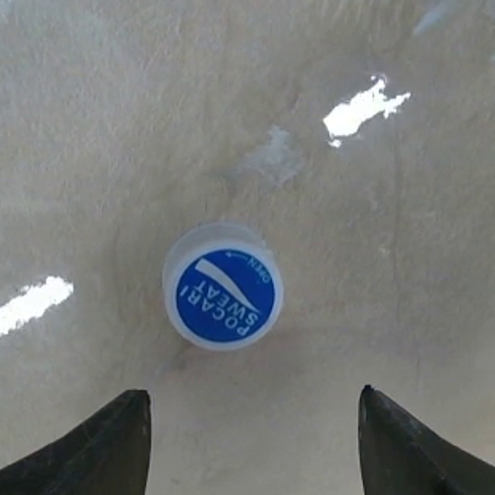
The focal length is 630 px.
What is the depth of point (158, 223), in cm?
16.0
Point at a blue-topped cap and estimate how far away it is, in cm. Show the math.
Location: (222, 292)
Opposite edges: (222, 223), (222, 349)
Size in the image = 349 − 223 = 126 px
True size ≈ 3.2 cm
Distance from the camera = focal length × true size ÷ size in the image = 630 × 3.2 ÷ 126 = 16.0 cm
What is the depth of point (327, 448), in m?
0.194
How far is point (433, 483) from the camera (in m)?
0.088
